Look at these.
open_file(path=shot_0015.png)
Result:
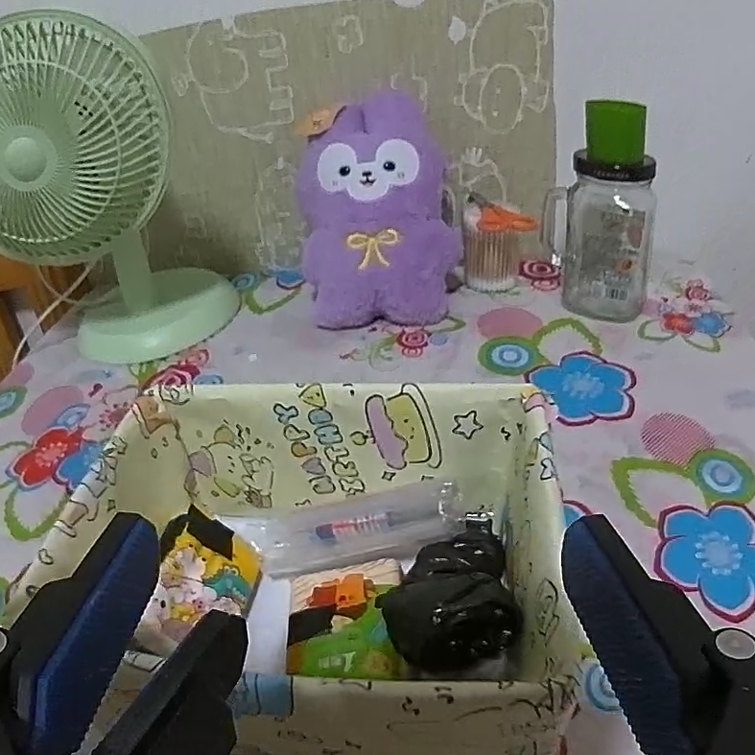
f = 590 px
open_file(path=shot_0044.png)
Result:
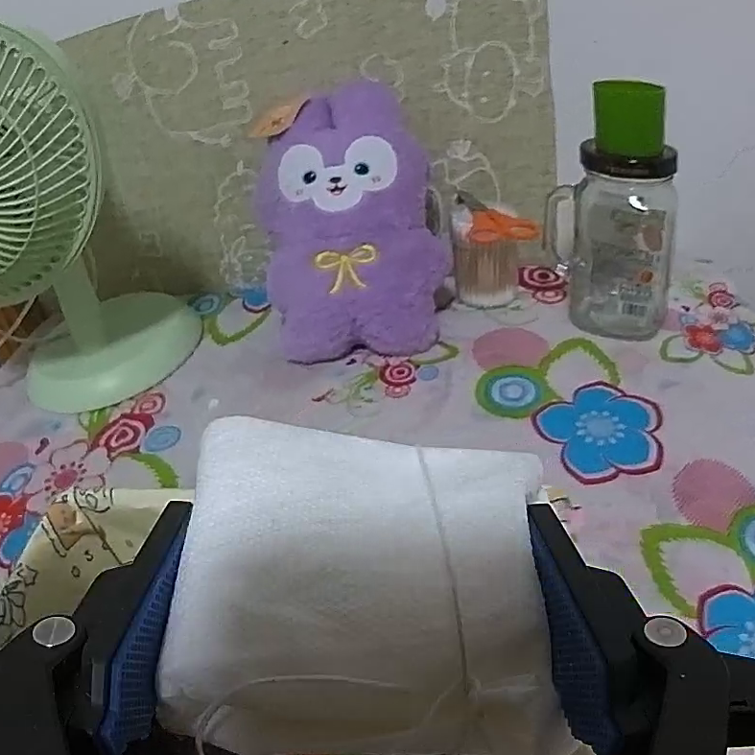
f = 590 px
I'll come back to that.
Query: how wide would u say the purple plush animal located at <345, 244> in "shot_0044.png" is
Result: 11.9 centimetres wide.
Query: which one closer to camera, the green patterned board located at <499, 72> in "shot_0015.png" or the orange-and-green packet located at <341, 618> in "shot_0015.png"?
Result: I'd say the orange-and-green packet.
